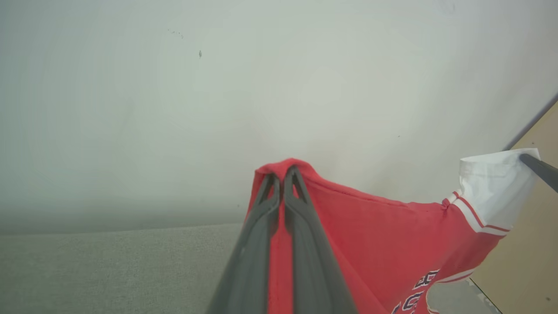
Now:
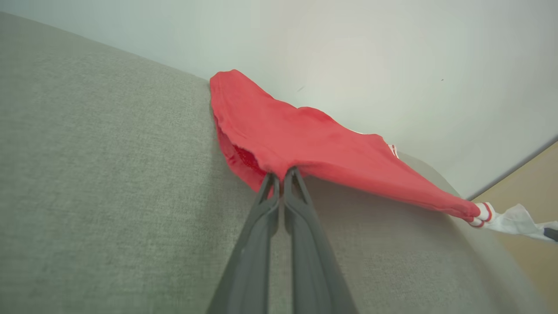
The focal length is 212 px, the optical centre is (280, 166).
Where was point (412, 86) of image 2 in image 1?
[357, 154]
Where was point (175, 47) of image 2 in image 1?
[95, 194]
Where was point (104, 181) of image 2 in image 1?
out of view
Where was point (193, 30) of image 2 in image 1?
[113, 174]
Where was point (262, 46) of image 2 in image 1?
[198, 167]
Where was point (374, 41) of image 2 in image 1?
[312, 133]
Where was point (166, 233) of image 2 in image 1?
out of view
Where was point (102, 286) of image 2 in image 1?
out of view
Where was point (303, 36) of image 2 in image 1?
[240, 148]
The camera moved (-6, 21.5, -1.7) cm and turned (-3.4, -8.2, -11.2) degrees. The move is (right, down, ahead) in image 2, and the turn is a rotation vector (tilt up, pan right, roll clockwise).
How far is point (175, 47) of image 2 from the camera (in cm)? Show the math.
Match in image 1: (95, 194)
Lens distortion: too large to triangulate
Depth ≈ 43.4 cm
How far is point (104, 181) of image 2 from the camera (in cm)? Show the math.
Match in image 1: out of view, so can't triangulate
Depth ≈ 14.1 cm
